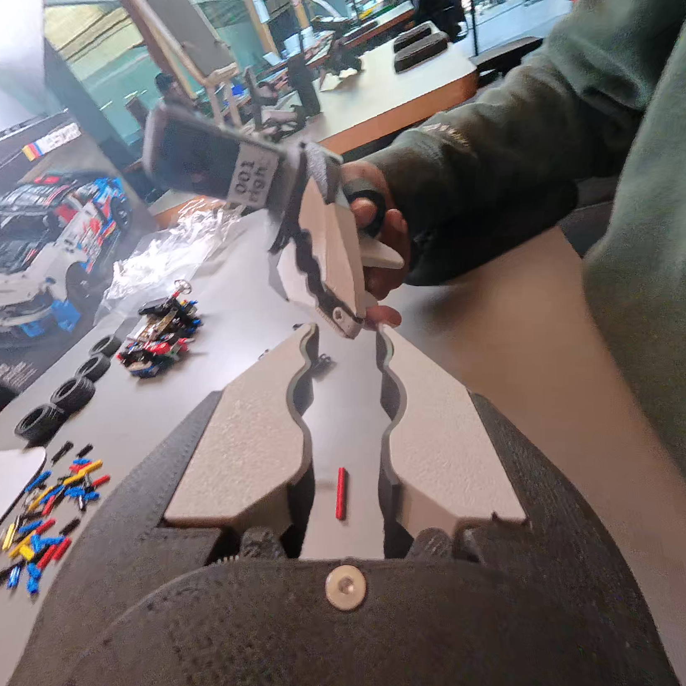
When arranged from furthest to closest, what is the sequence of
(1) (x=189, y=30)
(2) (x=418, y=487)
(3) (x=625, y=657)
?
(1) (x=189, y=30)
(2) (x=418, y=487)
(3) (x=625, y=657)

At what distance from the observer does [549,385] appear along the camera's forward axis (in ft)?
0.662

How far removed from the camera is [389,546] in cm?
17.3

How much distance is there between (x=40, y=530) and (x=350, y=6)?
484.6cm

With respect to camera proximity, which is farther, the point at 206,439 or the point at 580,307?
the point at 580,307

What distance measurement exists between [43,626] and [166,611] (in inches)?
0.77

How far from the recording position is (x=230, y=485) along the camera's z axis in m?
0.068

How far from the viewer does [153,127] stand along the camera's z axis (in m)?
0.200

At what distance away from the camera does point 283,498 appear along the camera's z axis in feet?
0.220

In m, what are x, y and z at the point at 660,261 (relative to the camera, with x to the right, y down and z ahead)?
(0.161, -0.041, 0.170)

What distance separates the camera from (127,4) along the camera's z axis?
935 millimetres

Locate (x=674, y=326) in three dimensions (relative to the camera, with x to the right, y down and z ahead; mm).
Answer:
(156, -7, 156)

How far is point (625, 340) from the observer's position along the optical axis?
0.187m

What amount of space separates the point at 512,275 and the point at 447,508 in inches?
10.41

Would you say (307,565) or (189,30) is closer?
(307,565)

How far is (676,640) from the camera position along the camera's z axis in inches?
4.51

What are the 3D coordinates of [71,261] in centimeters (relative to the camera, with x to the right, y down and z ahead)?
(-45.2, -13.3, 57.3)

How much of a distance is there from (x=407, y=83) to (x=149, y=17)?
2.365 feet

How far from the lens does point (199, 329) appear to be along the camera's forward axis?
43.7 centimetres

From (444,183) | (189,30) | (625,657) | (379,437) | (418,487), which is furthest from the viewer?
(189,30)

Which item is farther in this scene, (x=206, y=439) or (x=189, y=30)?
(x=189, y=30)

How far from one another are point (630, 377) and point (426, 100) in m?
0.548

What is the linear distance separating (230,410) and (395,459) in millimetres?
45
